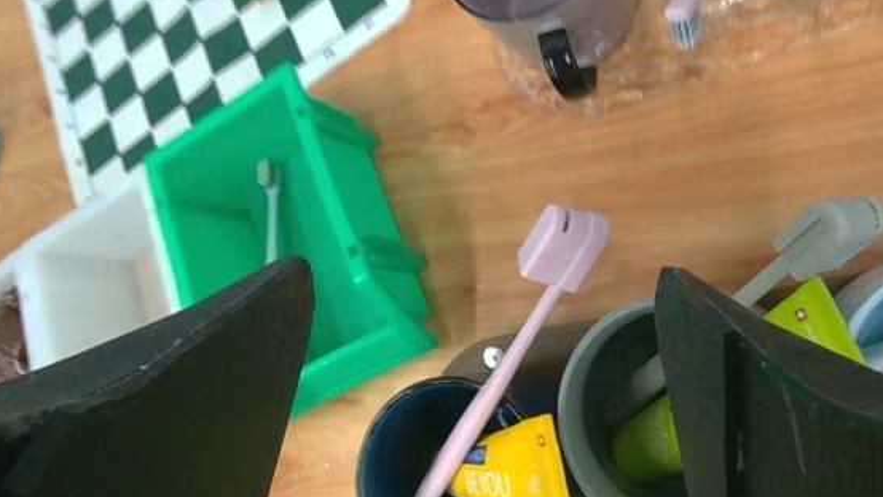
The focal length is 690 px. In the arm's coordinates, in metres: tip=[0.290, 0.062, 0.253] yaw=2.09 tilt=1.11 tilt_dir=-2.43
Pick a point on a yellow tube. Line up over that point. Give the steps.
Yellow tube: at (507, 483)
Spot straight below the gripper: (665, 304)
Offset right in the picture ~ -0.041 m
Offset up in the picture ~ -0.069 m
Picture right, in the arm's axes = (cos(yaw), sin(yaw)) = (cos(2.09), sin(2.09)) = (-0.496, 0.868)
Picture up, in the arm's axes = (-sin(yaw), cos(yaw)) = (-0.868, -0.496)
Move = offset right * picture right + offset up * picture up = -0.041 * (-0.496, 0.868) + (-0.069) * (-0.868, -0.496) = (0.080, -0.001) m
New position = tip + move = (0.290, 0.062) + (0.080, -0.001) = (0.370, 0.061) m
Distance to move = sqrt(0.080**2 + (-0.001)**2) = 0.080 m
Lined up before moving (within 0.02 m)? 0.080 >= 0.02, so no
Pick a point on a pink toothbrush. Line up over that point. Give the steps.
Pink toothbrush: at (563, 244)
Spot straight below the gripper: (665, 304)
Offset right in the picture ~ -0.005 m
Offset up in the picture ~ 0.015 m
Picture right, in the arm's axes = (cos(yaw), sin(yaw)) = (cos(2.09), sin(2.09)) = (-0.496, 0.868)
Picture up, in the arm's axes = (-sin(yaw), cos(yaw)) = (-0.868, -0.496)
Move = offset right * picture right + offset up * picture up = -0.005 * (-0.496, 0.868) + 0.015 * (-0.868, -0.496) = (-0.011, -0.012) m
New position = tip + move = (0.290, 0.062) + (-0.011, -0.012) = (0.279, 0.050) m
Distance to move = sqrt((-0.011)**2 + (-0.012)**2) = 0.016 m
Lined up before moving (within 0.02 m)? 0.016 < 0.02, so yes
